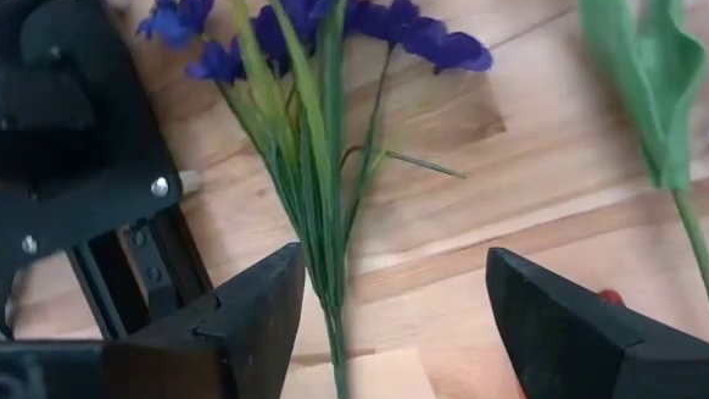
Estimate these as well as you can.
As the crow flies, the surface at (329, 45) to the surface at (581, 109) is 11 cm.
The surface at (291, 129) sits 19 cm from the camera.
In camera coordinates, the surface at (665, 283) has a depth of 17 cm.
